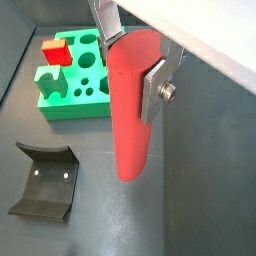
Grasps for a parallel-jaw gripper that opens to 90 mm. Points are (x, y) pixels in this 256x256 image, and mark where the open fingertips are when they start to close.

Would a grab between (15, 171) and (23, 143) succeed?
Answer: No

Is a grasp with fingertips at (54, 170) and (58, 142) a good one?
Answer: Yes

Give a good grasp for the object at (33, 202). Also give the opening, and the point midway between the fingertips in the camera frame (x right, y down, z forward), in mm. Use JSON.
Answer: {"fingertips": [[30, 163], [31, 141]], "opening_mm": 43, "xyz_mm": [-220, 42, 363]}

